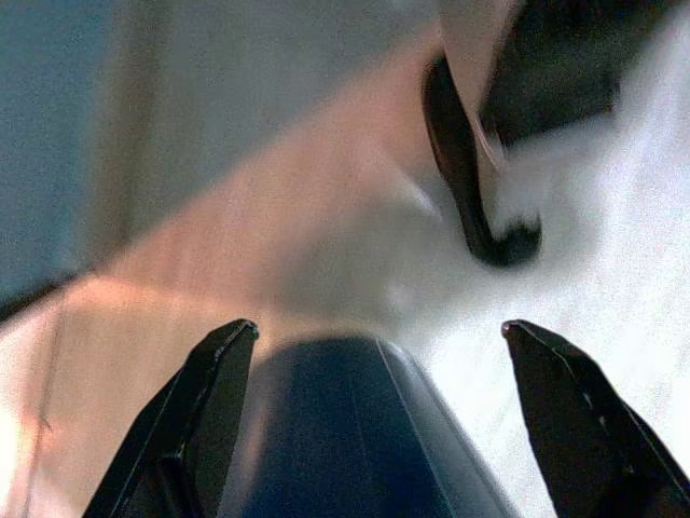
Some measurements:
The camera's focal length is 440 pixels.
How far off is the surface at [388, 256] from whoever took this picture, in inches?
about 20.8 in
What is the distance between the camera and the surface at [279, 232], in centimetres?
about 52.9 cm
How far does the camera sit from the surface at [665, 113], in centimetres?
about 47.3 cm
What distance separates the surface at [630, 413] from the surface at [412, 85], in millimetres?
about 470 mm
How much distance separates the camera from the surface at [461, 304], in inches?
about 20.4 in
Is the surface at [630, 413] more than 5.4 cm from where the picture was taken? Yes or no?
yes
